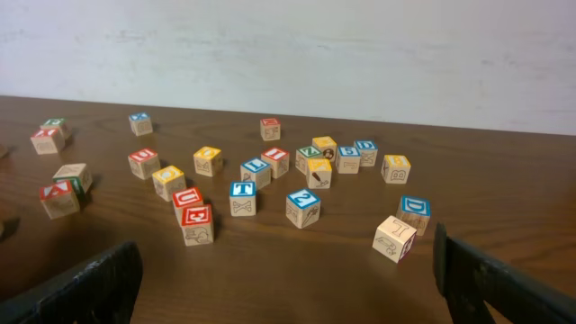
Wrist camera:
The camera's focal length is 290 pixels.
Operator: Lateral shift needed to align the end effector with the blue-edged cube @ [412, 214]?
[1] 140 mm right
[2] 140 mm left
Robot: 1
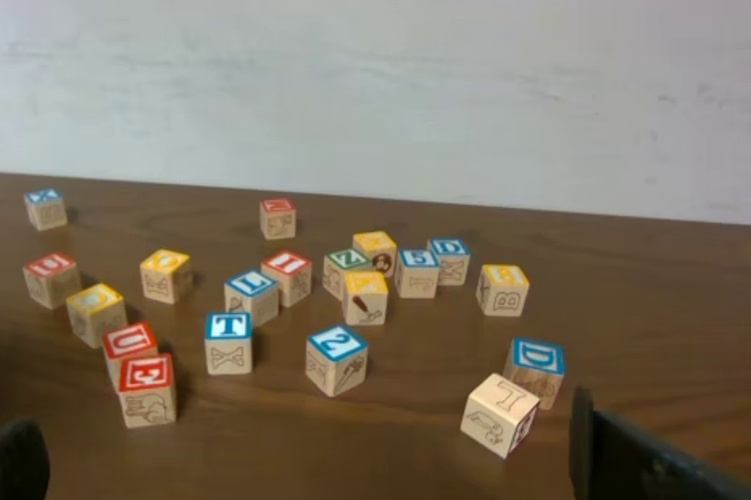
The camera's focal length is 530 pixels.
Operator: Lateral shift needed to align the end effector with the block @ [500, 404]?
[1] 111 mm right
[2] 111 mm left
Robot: 1
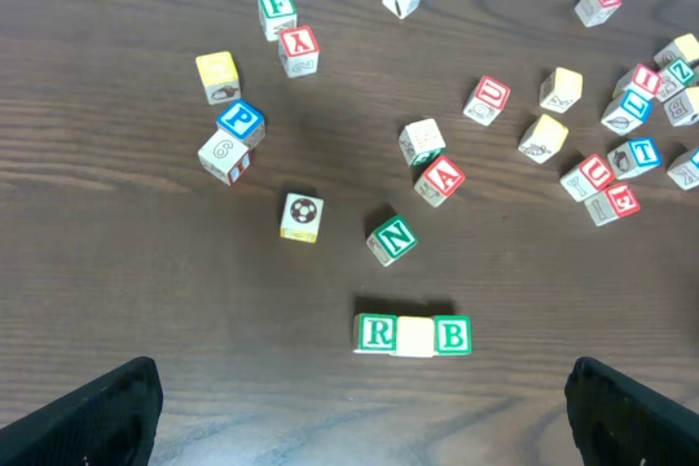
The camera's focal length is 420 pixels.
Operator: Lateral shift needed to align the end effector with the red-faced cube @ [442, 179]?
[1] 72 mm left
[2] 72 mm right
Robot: 2
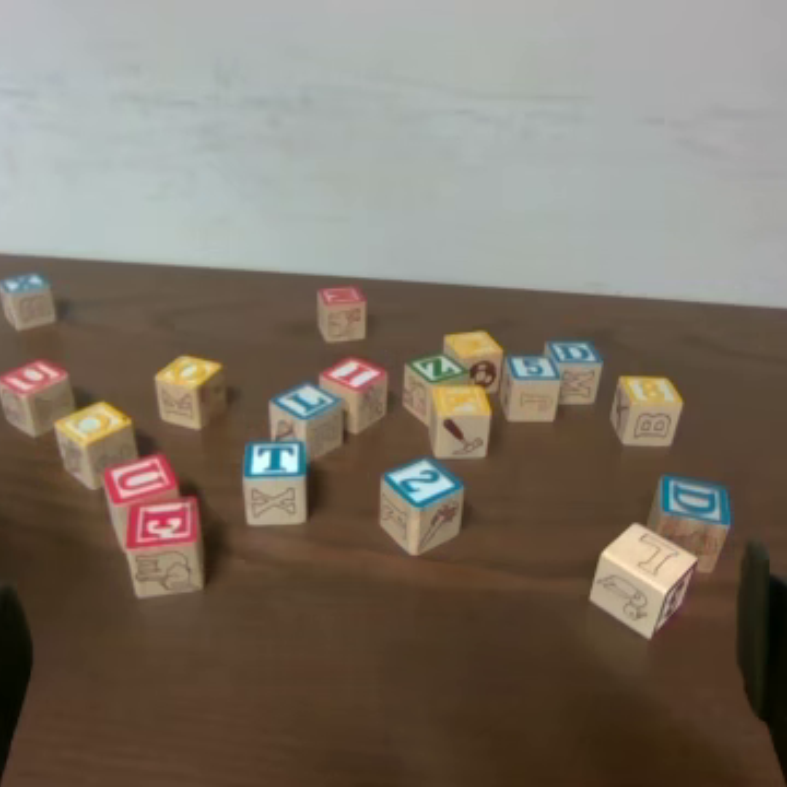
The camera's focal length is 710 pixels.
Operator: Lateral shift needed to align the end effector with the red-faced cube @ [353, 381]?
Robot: 17 mm left
